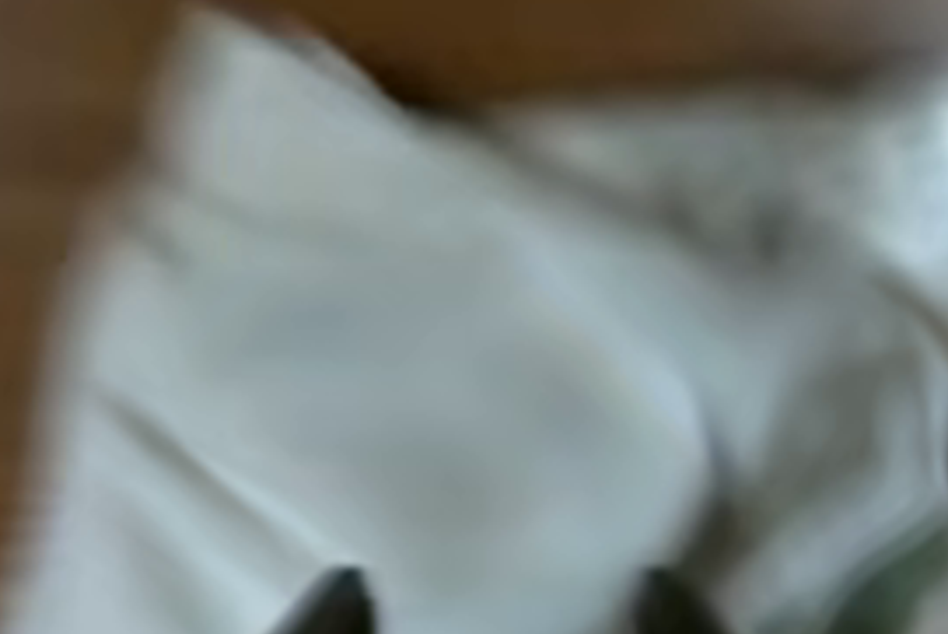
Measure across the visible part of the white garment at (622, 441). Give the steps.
Physical span ≈ 19.3 cm
Opposite edges: (42, 411), (947, 459)
Apparent span = √((947 − 42)² + (459 − 411)²) = 906 px
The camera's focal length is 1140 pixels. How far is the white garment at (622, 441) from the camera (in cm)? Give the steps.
Depth = focal length × physical span ÷ apparent span = 1140 × 19.3 ÷ 906 = 24.3 cm
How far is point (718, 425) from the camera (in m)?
0.241
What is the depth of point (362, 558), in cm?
22.1
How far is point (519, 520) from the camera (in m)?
0.230
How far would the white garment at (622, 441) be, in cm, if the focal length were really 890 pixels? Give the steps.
Depth = focal length × physical span ÷ apparent span = 890 × 19.3 ÷ 906 = 19.0 cm
